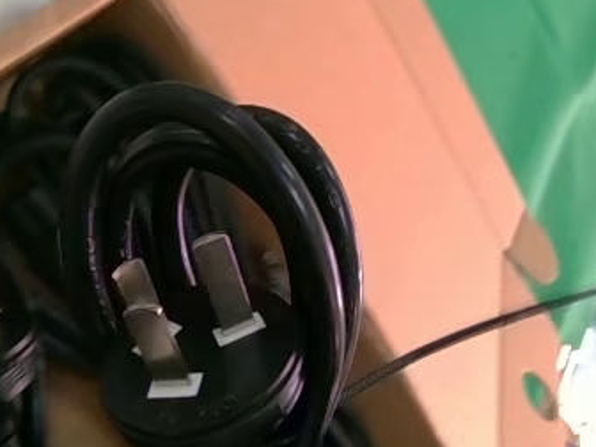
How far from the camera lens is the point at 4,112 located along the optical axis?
191 millimetres

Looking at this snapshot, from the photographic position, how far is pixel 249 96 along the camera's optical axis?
0.691ft

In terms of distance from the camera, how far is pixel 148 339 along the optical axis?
0.384 ft

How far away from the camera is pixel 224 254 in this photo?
0.121m

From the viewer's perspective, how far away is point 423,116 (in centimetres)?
34.9

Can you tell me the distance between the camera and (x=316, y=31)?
266 millimetres

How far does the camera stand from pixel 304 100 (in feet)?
0.793

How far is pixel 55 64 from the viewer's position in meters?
0.186

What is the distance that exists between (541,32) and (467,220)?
20.6 cm

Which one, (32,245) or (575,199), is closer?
(32,245)

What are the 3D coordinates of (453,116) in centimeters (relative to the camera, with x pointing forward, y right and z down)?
(39.1, 8.5, -6.0)

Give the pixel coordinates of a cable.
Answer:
(203, 284)

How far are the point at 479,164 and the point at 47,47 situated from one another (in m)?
0.286

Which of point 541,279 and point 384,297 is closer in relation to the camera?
point 384,297

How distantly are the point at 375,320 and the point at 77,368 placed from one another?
0.098 meters

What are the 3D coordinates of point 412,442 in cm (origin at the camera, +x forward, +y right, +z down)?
(25.8, 4.1, 7.8)

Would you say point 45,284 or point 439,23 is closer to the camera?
point 45,284

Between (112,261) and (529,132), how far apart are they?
1.275 ft
